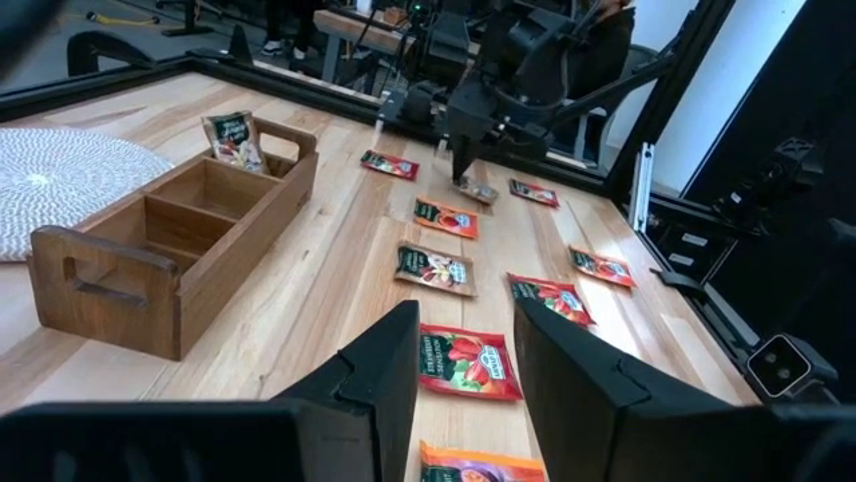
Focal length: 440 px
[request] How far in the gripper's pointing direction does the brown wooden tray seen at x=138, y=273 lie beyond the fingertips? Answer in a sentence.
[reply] The axial distance from the jaws to the brown wooden tray seen at x=138, y=273 is 3.9 in.
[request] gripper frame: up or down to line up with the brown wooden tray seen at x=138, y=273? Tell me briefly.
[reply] Move down.
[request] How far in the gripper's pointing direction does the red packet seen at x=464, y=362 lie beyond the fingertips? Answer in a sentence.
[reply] The axial distance from the jaws to the red packet seen at x=464, y=362 is 6.5 in.
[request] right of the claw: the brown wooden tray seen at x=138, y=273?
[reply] no
